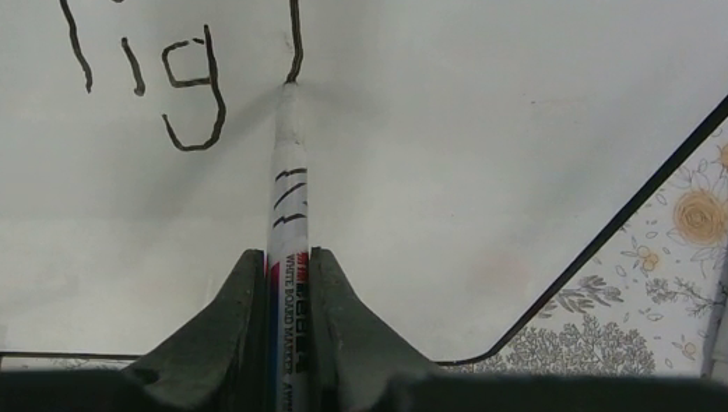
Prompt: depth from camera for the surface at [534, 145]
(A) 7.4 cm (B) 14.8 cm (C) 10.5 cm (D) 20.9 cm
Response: (D)

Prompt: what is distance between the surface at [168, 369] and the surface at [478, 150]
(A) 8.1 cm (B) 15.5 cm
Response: (B)

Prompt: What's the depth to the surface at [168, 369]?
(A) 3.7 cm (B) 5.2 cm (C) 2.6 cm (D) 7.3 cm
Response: (D)

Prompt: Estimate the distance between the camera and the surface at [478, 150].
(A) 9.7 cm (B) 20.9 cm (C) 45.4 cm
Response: (B)

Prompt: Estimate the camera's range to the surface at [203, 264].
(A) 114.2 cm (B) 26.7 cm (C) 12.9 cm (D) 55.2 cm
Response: (B)

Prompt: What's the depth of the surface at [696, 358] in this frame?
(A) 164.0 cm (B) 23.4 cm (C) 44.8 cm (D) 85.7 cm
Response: (C)

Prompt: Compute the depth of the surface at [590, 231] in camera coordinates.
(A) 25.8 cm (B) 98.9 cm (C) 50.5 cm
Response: (A)

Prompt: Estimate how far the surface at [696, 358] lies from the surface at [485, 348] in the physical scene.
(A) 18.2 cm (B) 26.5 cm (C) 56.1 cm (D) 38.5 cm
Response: (A)

